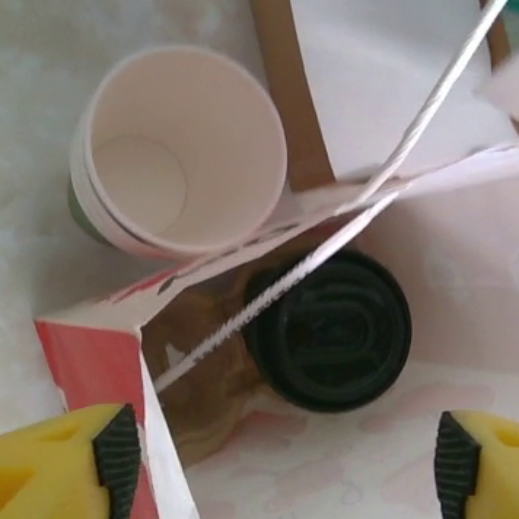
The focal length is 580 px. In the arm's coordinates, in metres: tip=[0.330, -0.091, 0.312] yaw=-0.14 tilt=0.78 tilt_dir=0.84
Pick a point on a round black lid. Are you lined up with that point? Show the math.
Round black lid: pixel (330, 331)
Spot straight below the gripper: (59, 353)
Error right in the image ≈ 0.120 m
Error up in the image ≈ 0.014 m
Image right, in the arm's axes = (cos(yaw), sin(yaw)) = (cos(-0.14), sin(-0.14)) = (0.990, -0.140)
Image up, in the arm's axes = (-sin(yaw), cos(yaw)) = (0.140, 0.990)
Move = error right × image right + error up × image up = 0.120 × (0.990, -0.140) + 0.014 × (0.140, 0.990) = (0.121, -0.003) m
New position = tip + move = (0.330, -0.091) + (0.121, -0.003) = (0.451, -0.094) m
Length of the move = √(0.121² + (-0.003)²) = 0.121 m
Lined up (within 0.02 m)? 0.121 ≥ 0.02, so no
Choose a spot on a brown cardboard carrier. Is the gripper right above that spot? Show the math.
Brown cardboard carrier: pixel (266, 34)
Spot straight below the gripper: (59, 353)
Error right in the image ≈ 0.131 m
Error up in the image ≈ 0.232 m
Image right, in the arm's axes = (cos(yaw), sin(yaw)) = (cos(-0.14), sin(-0.14)) = (0.990, -0.140)
Image up, in the arm's axes = (-sin(yaw), cos(yaw)) = (0.140, 0.990)
Move = error right × image right + error up × image up = 0.131 × (0.990, -0.140) + 0.232 × (0.140, 0.990) = (0.162, 0.211) m
New position = tip + move = (0.330, -0.091) + (0.162, 0.211) = (0.492, 0.120) m
Length of the move = √(0.162² + 0.211²) = 0.266 m
Lined up (within 0.02 m)? 0.266 ≥ 0.02, so no
